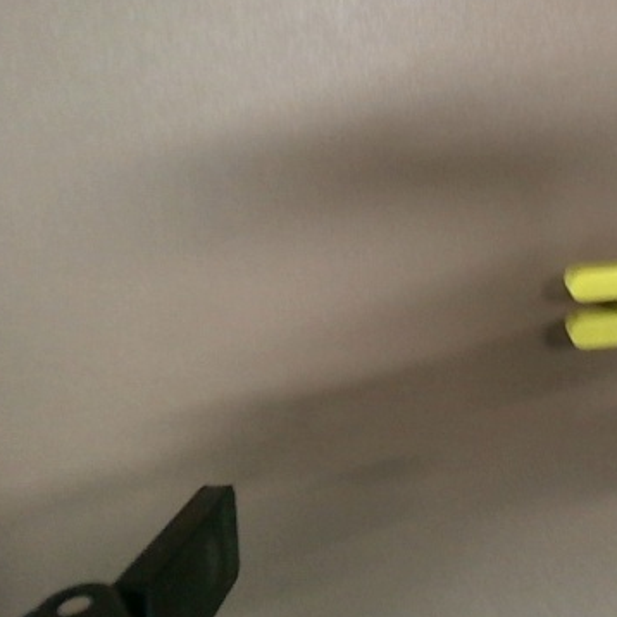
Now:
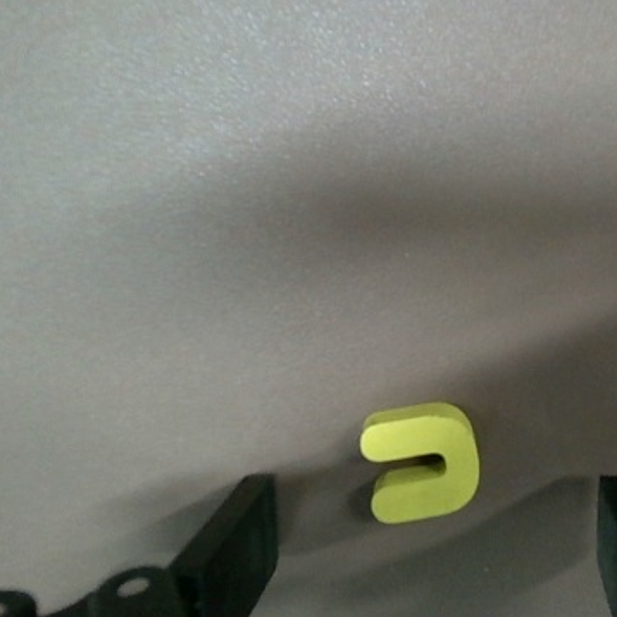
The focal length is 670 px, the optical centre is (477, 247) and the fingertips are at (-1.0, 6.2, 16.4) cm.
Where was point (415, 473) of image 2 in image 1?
[601, 313]
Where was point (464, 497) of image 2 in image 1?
out of view
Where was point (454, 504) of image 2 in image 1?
out of view
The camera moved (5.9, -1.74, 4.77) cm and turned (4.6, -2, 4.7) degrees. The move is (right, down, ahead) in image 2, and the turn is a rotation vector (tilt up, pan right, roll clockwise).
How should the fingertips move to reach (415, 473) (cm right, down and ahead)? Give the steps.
In image 1: (601, 313)
Lens distortion: small
Without the rotation = (601, 313) rotated by (-4.6, 2, -4.7) degrees = (634, 357)
Parallax in x = 634 - 415 = 219 px
Pixels from centre = 634 - 477 = 157 px
Depth = (focal length · move right - pixels from centre · move ahead) / parallax = (670 · 5.9 - 157 · 4.77) / 219 = (3953 - 748.89) / 219 = 3204.11 / 219 = 14.6 cm
Right of the camera = (x - centre x) · depth / focal length = (415 - 477) · 14.6 / 670 = -1.4 cm
Down from the camera = (y - centre y) · depth / focal length = (473 - 247) · 14.6 / 670 = 4.9 cm
Offset = (right, down, depth) - fingertips = (-1.4, 4.9, 14.6) - (-1.0, 6.2, 16.4) = (-0.4, -1.3, -1.8) cm
Is that point where the fingertips would close? maybe
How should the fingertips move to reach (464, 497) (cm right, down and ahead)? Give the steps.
In image 1: out of view, so can't triangulate
Depth ≈ 14.5 cm
Right of the camera = (x - centre x) · depth / focal length = (464 - 477) · 14.5 / 670 = -0.3 cm
Down from the camera = (y - centre y) · depth / focal length = (497 - 247) · 14.5 / 670 = 5.4 cm
Offset = (right, down, depth) - fingertips = (-0.3, 5.4, 14.5) - (-1.0, 6.2, 16.4) = (0.7, -0.8, -1.9) cm
Is that point where the fingertips would close? yes
